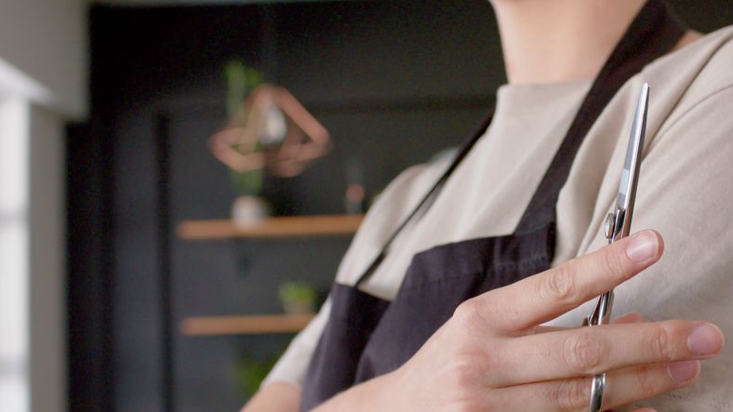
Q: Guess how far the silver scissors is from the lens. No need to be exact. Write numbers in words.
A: five hundred sixty-four millimetres
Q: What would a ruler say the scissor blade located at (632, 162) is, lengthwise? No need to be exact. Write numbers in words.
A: seventy millimetres
